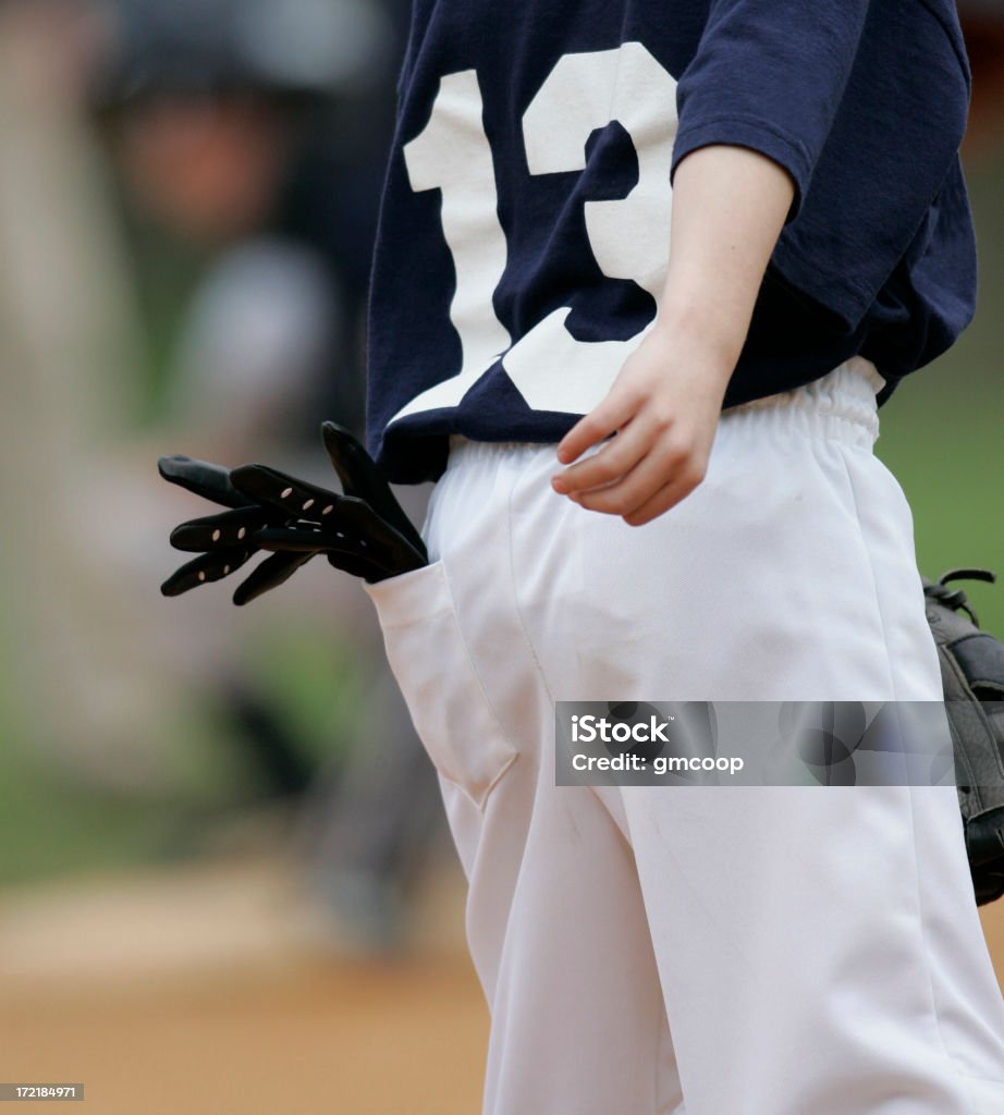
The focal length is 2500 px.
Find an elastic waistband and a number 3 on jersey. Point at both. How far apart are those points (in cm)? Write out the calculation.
Elastic waistband: pixel (771, 413), depth: about 130.8 cm
Number 3 on jersey: pixel (605, 223), depth: about 132.8 cm
Difference in the image plane: about 13.3 cm
Depth difference = 132.8 - 130.8 = 2.0 cm
Distance = sqrt(difference in the image plane^2 + depth difference^2) = sqrt(13.3^2 + 2.0^2) = 13.4 cm
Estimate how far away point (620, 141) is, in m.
1.335
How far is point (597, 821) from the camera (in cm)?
135.4
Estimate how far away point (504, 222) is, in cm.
141.0
